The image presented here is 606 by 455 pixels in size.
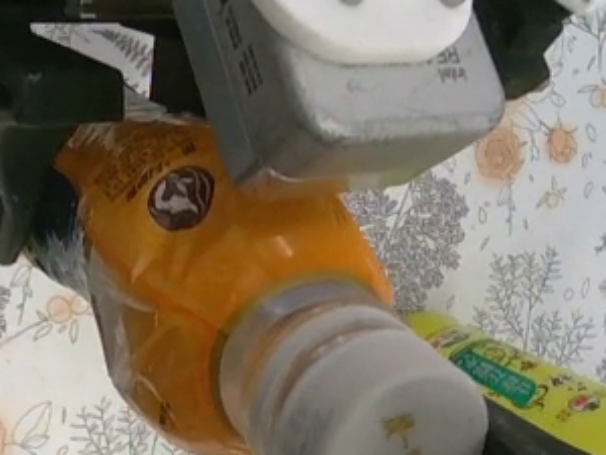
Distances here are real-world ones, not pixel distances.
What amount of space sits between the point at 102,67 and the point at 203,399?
68 millimetres

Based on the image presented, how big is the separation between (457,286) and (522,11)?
31.4cm

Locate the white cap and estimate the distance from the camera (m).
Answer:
(380, 431), 0.108 m

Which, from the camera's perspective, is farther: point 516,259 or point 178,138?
point 516,259

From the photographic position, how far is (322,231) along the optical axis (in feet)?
0.45

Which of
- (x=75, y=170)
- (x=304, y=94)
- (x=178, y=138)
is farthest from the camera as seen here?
(x=75, y=170)

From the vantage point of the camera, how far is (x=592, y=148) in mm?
461

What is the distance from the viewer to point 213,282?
132 mm

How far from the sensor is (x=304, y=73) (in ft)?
0.36

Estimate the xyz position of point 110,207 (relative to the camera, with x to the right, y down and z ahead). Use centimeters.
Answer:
(-3.7, -0.4, 15.1)

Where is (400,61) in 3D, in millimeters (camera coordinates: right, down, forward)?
(14, -24, 120)

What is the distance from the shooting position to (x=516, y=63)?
140 millimetres

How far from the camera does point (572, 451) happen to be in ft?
0.35

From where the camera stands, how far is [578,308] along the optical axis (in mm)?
469

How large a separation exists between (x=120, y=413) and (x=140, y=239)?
0.26 meters

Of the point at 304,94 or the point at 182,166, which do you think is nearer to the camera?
the point at 304,94

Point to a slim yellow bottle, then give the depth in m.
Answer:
(578, 409), 0.298 m

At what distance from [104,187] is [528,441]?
0.09 metres

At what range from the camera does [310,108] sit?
0.11 m
